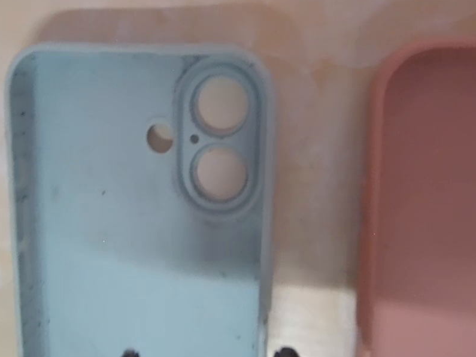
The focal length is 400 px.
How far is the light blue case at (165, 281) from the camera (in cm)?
12.1
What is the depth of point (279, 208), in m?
0.109
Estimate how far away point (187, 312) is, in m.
0.117
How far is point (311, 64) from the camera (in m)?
0.102
